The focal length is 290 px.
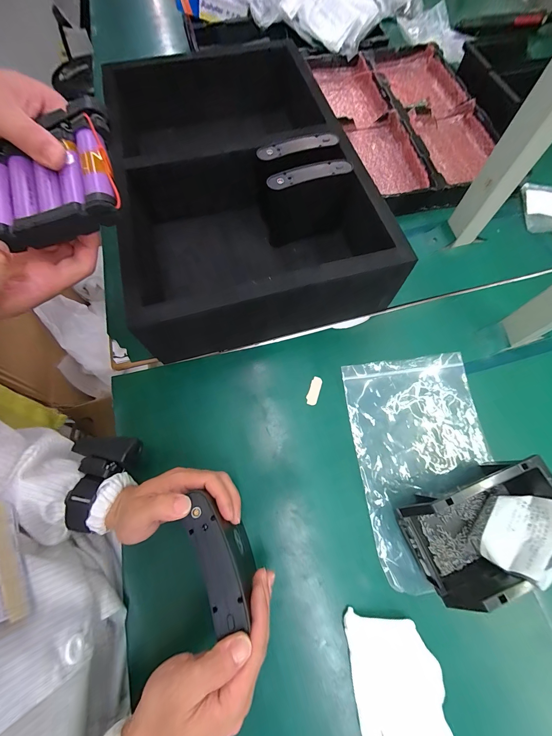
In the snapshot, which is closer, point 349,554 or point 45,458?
point 45,458

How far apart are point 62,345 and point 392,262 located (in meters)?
0.862

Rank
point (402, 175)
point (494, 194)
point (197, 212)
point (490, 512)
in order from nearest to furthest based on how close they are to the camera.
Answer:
point (490, 512) → point (494, 194) → point (197, 212) → point (402, 175)

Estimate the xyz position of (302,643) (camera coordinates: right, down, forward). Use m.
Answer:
(0.030, 0.308, 0.318)

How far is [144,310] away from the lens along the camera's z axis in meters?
0.330

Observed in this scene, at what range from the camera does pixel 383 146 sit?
0.586 meters

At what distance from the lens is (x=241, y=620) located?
0.238 meters

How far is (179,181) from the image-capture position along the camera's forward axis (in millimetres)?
447

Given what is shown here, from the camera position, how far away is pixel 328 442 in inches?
15.23

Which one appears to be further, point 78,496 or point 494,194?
point 494,194

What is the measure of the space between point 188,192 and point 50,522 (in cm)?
48.0

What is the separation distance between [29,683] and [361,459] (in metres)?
0.359

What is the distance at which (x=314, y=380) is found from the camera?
0.416 metres

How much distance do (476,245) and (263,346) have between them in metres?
0.418

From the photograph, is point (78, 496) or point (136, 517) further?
point (78, 496)

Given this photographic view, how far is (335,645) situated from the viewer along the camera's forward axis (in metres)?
0.316

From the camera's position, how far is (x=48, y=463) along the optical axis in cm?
30.9

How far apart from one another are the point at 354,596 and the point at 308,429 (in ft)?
0.641

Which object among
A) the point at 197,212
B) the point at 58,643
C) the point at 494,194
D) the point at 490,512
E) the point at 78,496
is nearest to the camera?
the point at 58,643

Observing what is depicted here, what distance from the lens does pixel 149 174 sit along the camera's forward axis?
430 mm

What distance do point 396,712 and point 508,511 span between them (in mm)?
237

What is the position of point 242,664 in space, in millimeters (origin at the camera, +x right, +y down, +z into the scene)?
(-26, 231, 222)

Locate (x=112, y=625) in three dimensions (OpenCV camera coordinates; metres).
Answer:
(-0.193, 0.305, 0.337)
